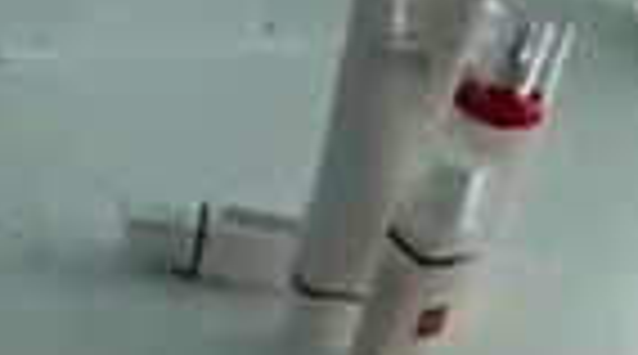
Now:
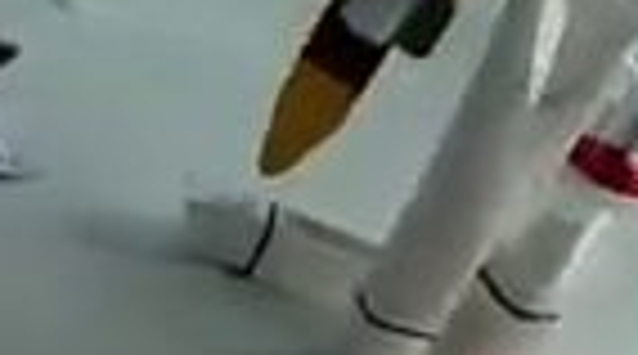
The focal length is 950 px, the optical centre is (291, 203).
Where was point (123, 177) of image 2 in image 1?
[65, 210]
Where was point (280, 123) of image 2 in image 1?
moved
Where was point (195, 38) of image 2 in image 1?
[119, 58]
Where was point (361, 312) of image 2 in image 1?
[297, 286]
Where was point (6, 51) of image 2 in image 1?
out of view
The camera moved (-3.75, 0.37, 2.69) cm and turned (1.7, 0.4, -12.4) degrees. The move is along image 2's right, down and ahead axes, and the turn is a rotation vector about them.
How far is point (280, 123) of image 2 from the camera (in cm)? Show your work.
In image 1: it moved, so can't triangulate
Depth ≈ 36.8 cm
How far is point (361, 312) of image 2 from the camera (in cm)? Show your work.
In image 1: (297, 286)
Lens distortion: small
Corrected for the turn = (297, 286) rotated by (-1.7, -0.4, 12.4) degrees = (269, 313)
Parallax in x = 269 - 361 = -92 px
Pixels from centre = 269 - 291 = -22 px
Depth = (focal length · move right - pixels from centre · move ahead) / parallax = (950 · (-3.75) - (-22) · 2.69) / (-92) = (-3562.5 - (-59.18)) / (-92) = -3503.32 / (-92) = 38.1 cm
